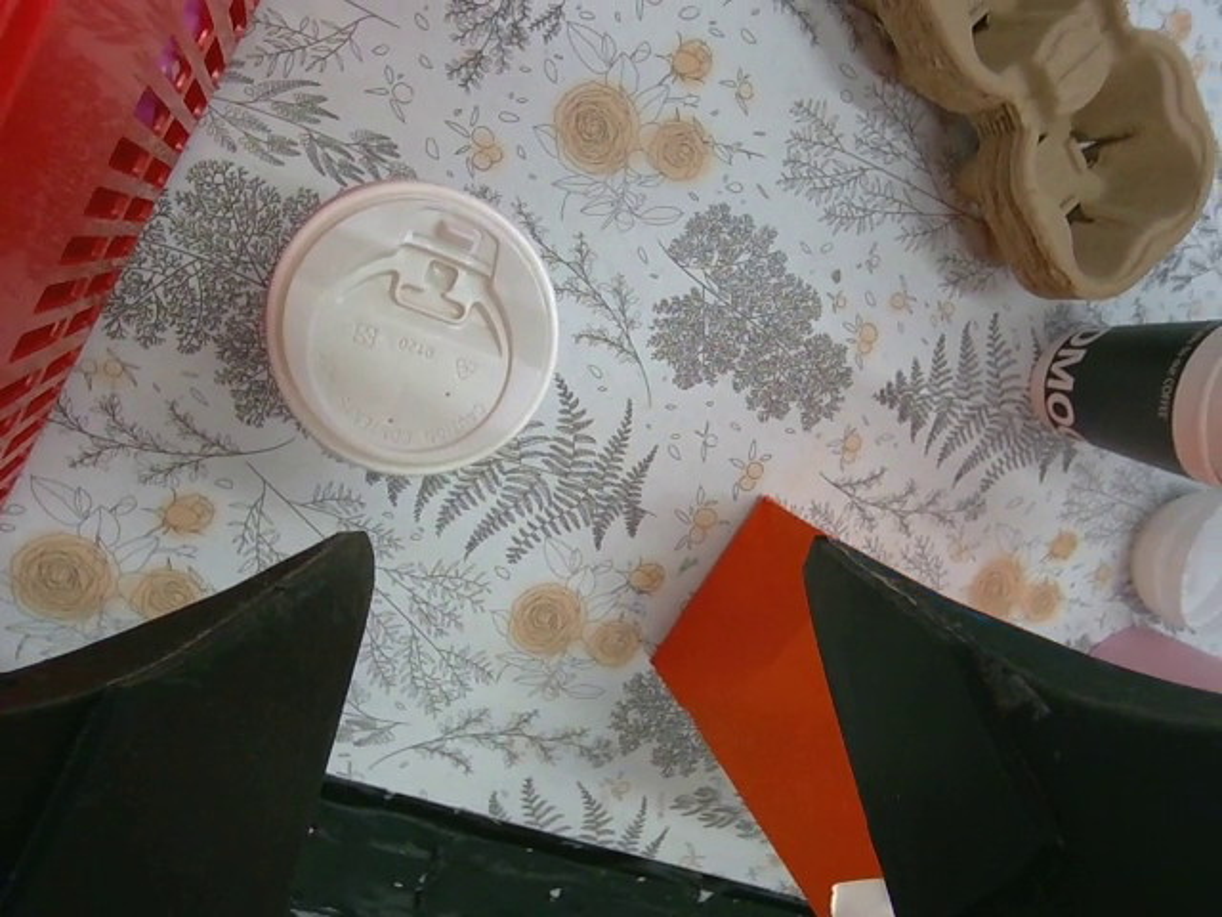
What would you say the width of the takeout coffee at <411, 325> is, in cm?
8.5 centimeters

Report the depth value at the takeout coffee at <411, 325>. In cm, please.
22.4 centimeters

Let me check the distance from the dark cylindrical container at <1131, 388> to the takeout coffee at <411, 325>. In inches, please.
14.0 inches

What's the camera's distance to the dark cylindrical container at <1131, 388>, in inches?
14.7 inches

